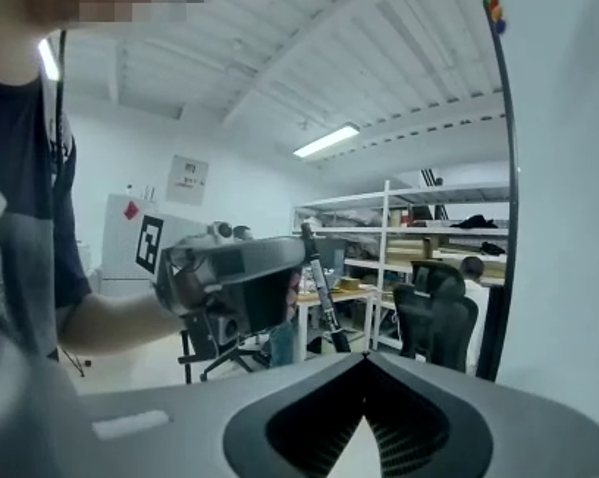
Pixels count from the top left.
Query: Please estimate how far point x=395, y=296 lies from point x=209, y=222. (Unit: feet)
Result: The segment joining point x=395, y=296 and point x=209, y=222 has a length of 8.5 feet.
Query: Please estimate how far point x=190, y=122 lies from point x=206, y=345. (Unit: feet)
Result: The segment joining point x=190, y=122 and point x=206, y=345 has a length of 11.0 feet.
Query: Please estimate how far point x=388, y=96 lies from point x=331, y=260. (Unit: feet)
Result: The segment joining point x=388, y=96 and point x=331, y=260 has a length of 6.3 feet.
